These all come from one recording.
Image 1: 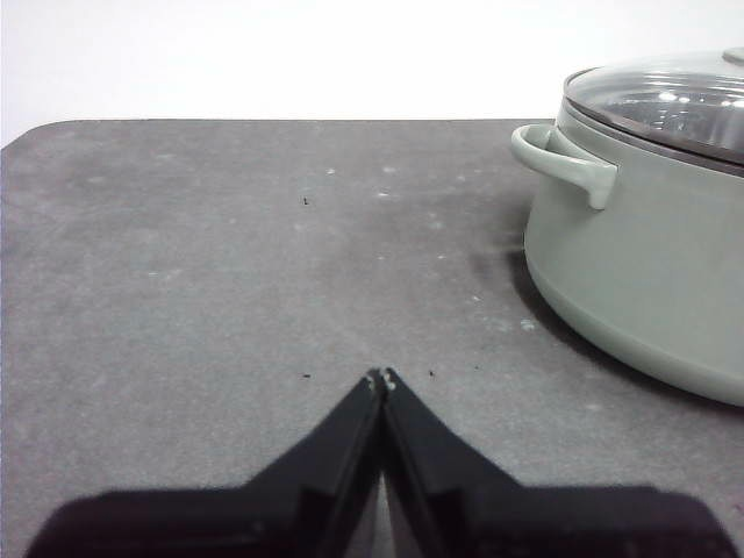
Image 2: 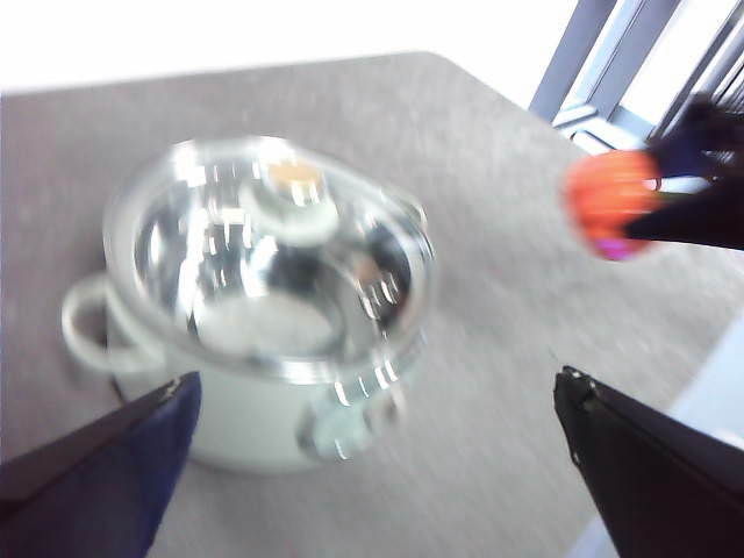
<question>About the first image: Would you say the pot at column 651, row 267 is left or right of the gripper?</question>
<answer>Easy: right.</answer>
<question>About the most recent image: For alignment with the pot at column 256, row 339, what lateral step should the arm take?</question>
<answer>I'd say 114 millimeters left.</answer>
